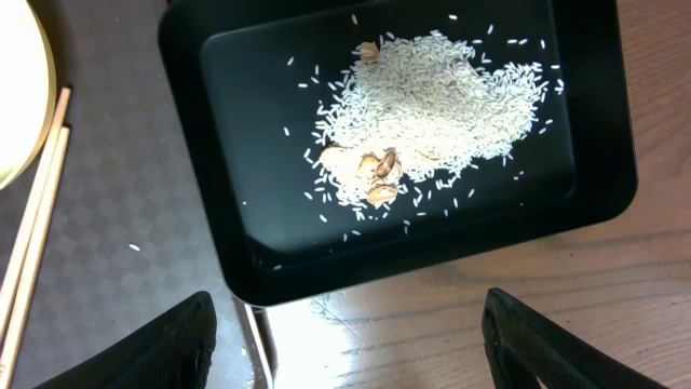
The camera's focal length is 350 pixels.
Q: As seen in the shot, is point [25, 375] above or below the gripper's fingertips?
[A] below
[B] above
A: [A] below
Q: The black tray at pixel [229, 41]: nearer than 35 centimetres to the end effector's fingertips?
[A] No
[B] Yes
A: [B] Yes
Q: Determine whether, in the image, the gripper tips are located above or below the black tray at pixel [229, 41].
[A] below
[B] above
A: [A] below
